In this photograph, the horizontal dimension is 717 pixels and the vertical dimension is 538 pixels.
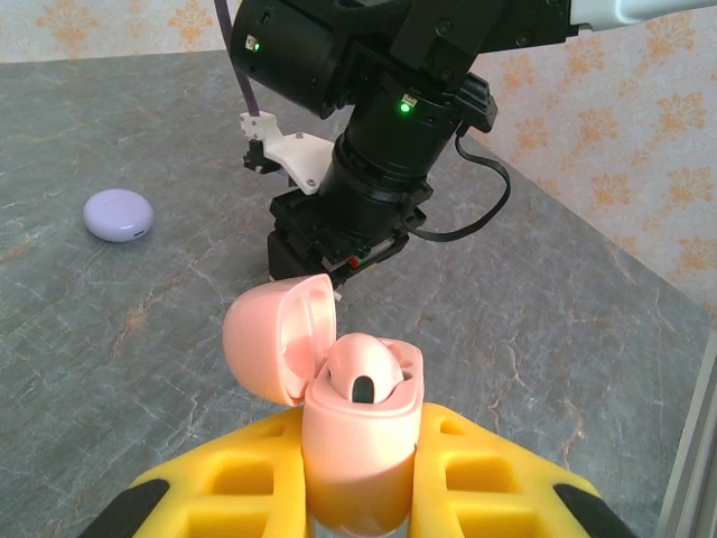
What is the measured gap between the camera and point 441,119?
0.221 metres

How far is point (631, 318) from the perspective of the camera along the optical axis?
19.55 inches

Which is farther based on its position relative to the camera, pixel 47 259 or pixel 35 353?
pixel 47 259

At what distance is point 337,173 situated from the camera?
0.863 ft

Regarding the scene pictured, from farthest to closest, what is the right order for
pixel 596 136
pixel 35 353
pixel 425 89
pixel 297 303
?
pixel 596 136 → pixel 35 353 → pixel 425 89 → pixel 297 303

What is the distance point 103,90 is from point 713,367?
745mm

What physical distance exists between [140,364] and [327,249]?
145 mm

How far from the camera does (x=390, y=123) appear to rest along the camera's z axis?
0.746 ft

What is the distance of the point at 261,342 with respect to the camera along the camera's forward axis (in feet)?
0.233

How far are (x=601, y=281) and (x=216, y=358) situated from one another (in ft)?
1.488

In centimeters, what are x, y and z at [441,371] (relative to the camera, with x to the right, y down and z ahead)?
(7.3, 8.3, 36.1)

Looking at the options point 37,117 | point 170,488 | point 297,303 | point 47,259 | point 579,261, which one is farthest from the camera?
point 579,261

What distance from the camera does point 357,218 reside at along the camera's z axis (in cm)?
27.3

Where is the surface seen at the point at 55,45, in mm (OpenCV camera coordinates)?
(-323, -243, 473)

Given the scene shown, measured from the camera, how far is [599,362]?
430mm

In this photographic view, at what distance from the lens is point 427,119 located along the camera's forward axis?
0.724ft

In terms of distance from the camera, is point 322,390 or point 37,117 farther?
point 37,117

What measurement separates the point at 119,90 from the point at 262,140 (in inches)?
10.69

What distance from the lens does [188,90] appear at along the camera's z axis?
518mm

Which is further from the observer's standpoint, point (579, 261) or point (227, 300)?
point (579, 261)

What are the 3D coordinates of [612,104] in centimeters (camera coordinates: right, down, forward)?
(35.2, -22.4, 59.3)

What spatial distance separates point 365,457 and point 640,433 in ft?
1.391

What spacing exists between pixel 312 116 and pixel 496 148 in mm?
331
